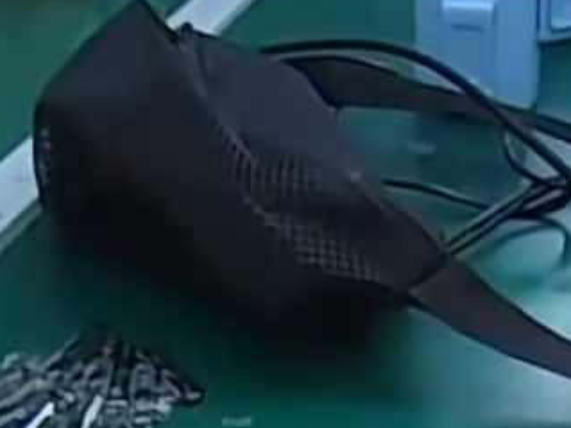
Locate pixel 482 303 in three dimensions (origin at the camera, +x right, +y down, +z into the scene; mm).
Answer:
(72, 33, 425)

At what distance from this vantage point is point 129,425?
428 millimetres

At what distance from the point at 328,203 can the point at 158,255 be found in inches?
3.50

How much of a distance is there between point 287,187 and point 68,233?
145 millimetres

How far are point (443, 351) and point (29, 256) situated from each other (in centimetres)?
21.6

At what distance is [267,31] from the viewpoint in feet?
2.731

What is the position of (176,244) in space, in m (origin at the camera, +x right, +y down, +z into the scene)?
(-0.043, 0.012, 0.473)

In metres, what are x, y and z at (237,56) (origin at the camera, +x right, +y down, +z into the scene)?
(-0.023, -0.076, 0.575)

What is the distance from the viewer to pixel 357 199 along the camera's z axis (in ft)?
1.419

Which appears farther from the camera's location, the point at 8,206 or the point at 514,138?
the point at 8,206

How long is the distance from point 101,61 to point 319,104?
0.116 metres

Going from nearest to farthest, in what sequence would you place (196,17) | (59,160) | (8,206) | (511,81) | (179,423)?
(179,423)
(59,160)
(8,206)
(511,81)
(196,17)

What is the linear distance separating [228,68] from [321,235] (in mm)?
166

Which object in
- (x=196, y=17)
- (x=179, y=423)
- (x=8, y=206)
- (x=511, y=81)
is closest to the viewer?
(x=179, y=423)

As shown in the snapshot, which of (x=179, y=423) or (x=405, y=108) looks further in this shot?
(x=405, y=108)

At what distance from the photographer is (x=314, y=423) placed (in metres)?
0.421

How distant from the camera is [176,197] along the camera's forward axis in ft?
1.500

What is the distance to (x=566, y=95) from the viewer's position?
2.678ft

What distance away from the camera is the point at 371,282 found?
0.430 meters

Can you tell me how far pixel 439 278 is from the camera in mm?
428

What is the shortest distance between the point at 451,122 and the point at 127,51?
17.3cm

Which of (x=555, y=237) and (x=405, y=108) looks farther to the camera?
(x=405, y=108)

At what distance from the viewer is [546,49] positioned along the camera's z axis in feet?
2.462
